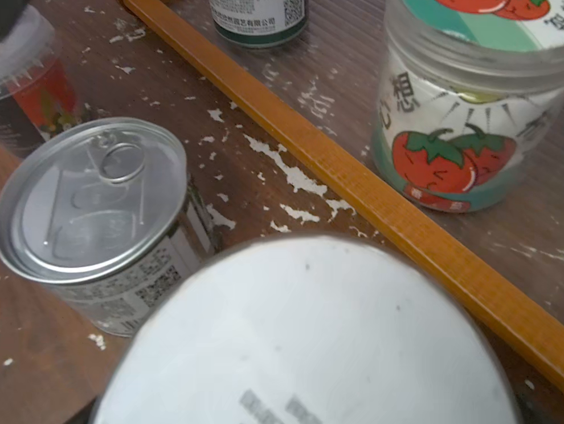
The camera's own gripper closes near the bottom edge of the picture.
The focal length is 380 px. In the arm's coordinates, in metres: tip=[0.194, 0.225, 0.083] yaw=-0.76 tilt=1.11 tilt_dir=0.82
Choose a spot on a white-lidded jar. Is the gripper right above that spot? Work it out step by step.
White-lidded jar: pixel (309, 397)
Where the gripper would land: (309, 415)
Error right in the image ≈ 0.001 m
Error up in the image ≈ -0.003 m
Image right, in the arm's axes = (cos(yaw), sin(yaw)) = (cos(-0.76), sin(-0.76)) = (0.725, -0.689)
Image up, in the arm's axes = (-sin(yaw), cos(yaw)) = (0.689, 0.725)
Move = error right * image right + error up * image up = 0.001 * (0.725, -0.689) + (-0.003) * (0.689, 0.725) = (-0.001, -0.003) m
Goal = tip + move = (0.194, 0.225) + (-0.001, -0.003) = (0.193, 0.222) m
Distance to move = sqrt((-0.001)^2 + (-0.003)^2) = 0.003 m
Lined up (within 0.02 m)? 0.003 < 0.02, so yes
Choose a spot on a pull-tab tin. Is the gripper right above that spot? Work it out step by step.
Pull-tab tin: pixel (90, 212)
Where the gripper would land: (309, 415)
Error right in the image ≈ -0.085 m
Error up in the image ≈ 0.068 m
Image right, in the arm's axes = (cos(yaw), sin(yaw)) = (cos(-0.76), sin(-0.76)) = (0.725, -0.689)
Image up, in the arm's axes = (-sin(yaw), cos(yaw)) = (0.689, 0.725)
Move = error right * image right + error up * image up = -0.085 * (0.725, -0.689) + 0.068 * (0.689, 0.725) = (-0.015, 0.108) m
Goal = tip + move = (0.194, 0.225) + (-0.015, 0.108) = (0.179, 0.333) m
Distance to move = sqrt((-0.015)^2 + 0.108^2) = 0.109 m
Lined up (within 0.02 m)? 0.109 >= 0.02, so no
